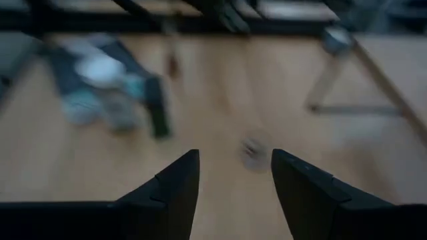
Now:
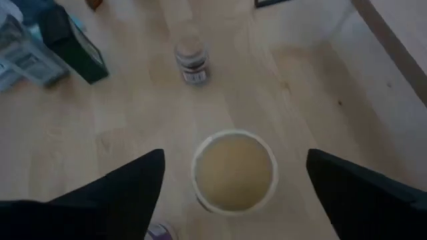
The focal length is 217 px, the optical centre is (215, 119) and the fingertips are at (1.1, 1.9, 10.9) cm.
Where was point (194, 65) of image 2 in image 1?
[254, 149]
